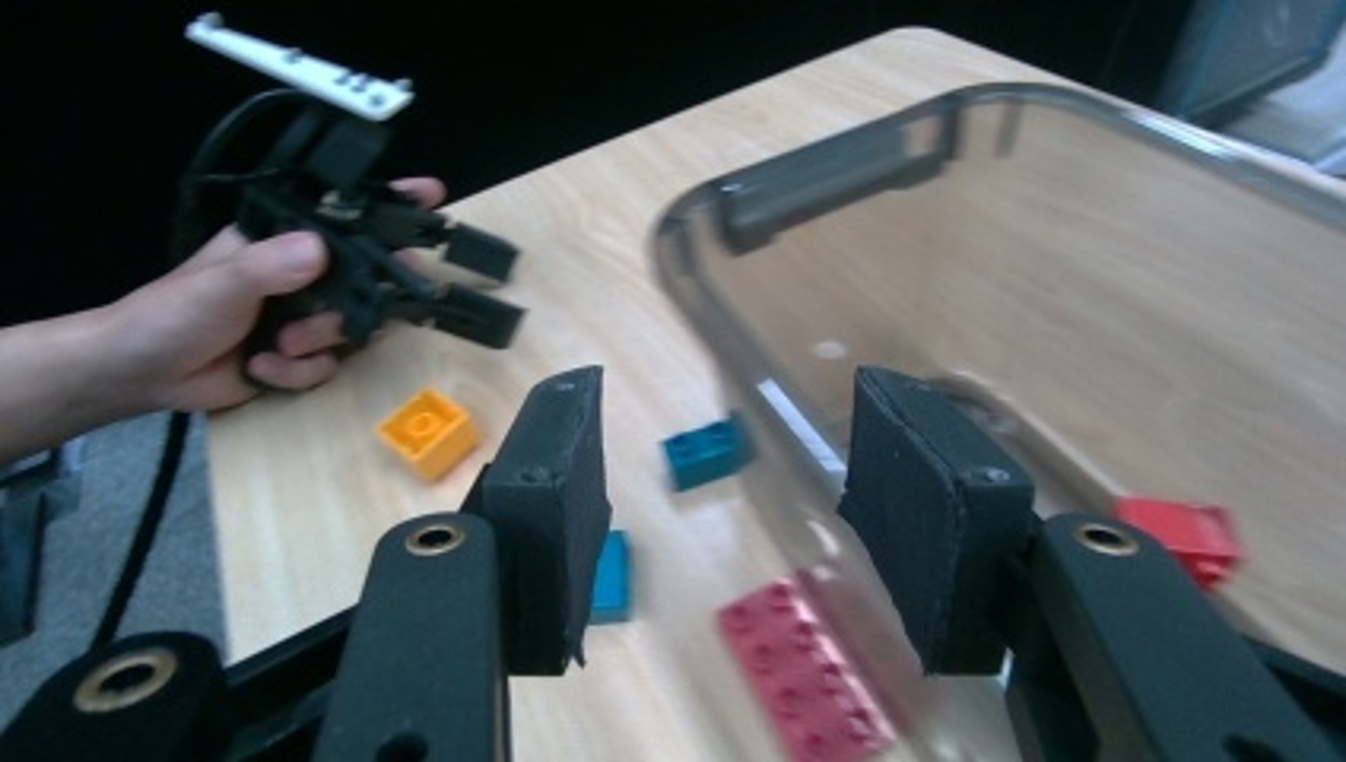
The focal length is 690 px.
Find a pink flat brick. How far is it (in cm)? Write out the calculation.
Position in the image: (795, 652)
Edges: (764, 700), (845, 655)
Size in pixels = sqrt((845 - 764)^2 + (700 - 655)^2) = 93 px
Real size ≈ 3.1 cm
Distance = focal length * real size / size in pixels = 690 * 3.1 / 93 = 23.0 cm
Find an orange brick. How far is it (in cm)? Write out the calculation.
Position in the image: (426, 430)
Edges: (407, 404), (457, 461)
Size in pixels = sqrt((457 - 407)^2 + (461 - 404)^2) = 76 px
Real size ≈ 3.7 cm
Distance = focal length * real size / size in pixels = 690 * 3.7 / 76 = 33.6 cm
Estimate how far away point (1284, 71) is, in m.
1.476
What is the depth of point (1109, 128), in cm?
22.1
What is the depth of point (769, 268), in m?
0.245
